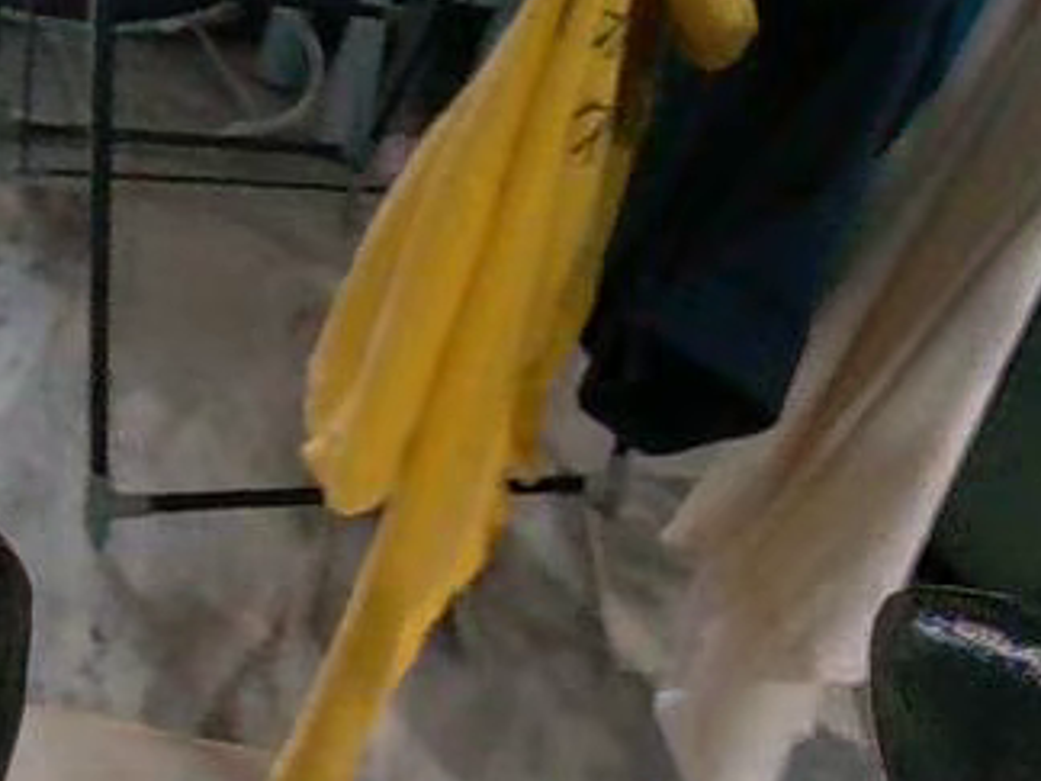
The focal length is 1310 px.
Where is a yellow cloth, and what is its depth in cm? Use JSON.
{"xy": [464, 300], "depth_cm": 54.3}
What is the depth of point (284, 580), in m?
1.212
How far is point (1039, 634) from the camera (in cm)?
8.5
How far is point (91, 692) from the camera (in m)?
1.049
